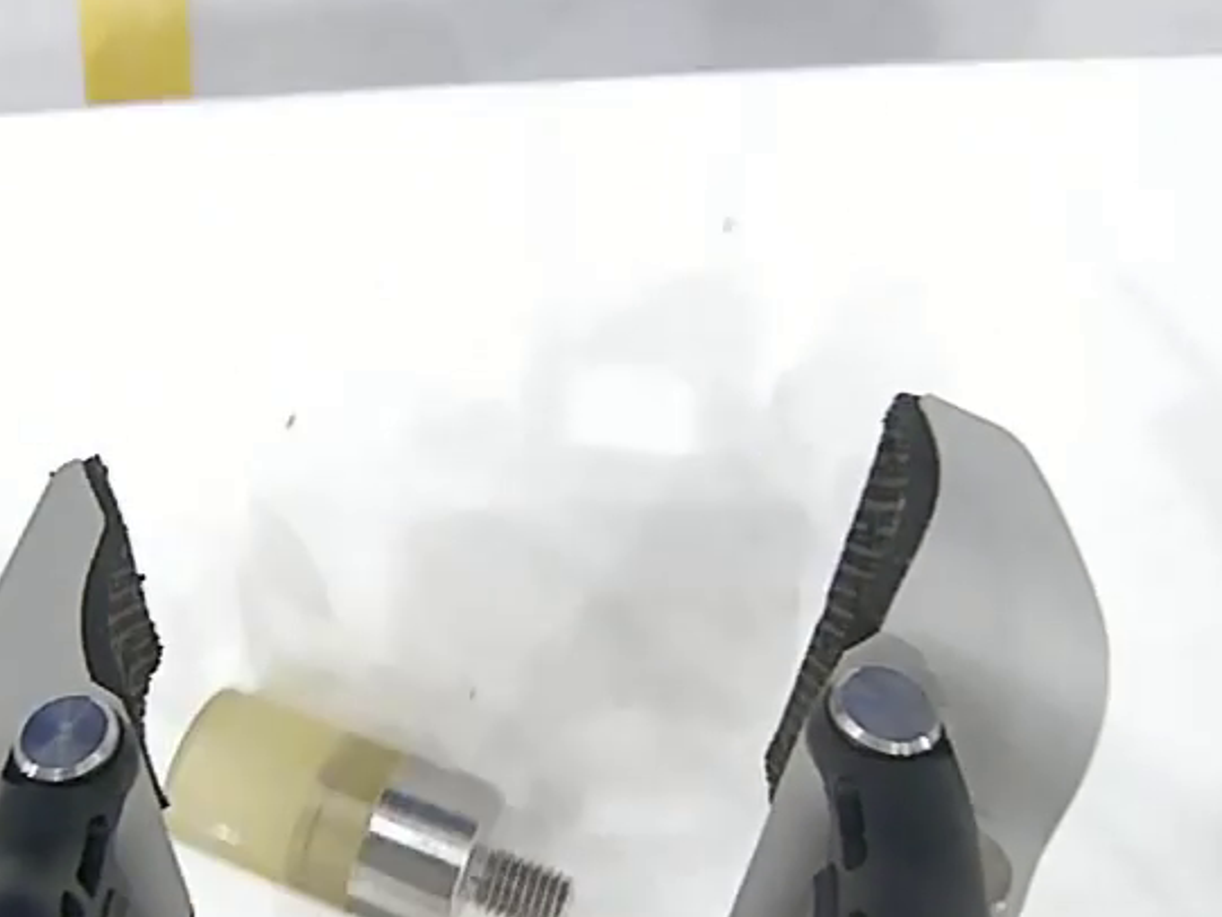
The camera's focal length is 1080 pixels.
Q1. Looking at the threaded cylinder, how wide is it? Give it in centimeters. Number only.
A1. 2

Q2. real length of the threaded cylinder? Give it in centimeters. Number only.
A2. 6

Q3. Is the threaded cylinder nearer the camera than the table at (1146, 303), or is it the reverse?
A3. table

